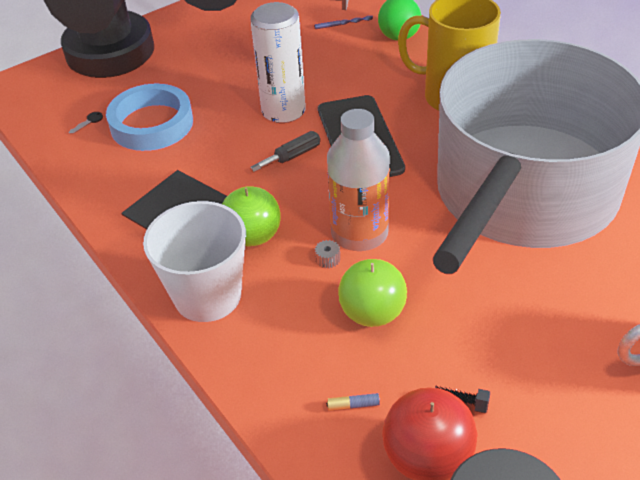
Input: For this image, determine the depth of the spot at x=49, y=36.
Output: 2438 millimeters
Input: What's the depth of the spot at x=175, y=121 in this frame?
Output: 972 millimeters
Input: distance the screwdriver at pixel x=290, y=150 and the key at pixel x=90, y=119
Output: 262 millimeters
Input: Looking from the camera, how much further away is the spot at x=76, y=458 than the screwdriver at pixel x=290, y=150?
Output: 531 millimeters
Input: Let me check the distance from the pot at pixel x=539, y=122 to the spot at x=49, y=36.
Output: 1860 millimeters
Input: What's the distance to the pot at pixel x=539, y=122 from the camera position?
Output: 960 millimeters
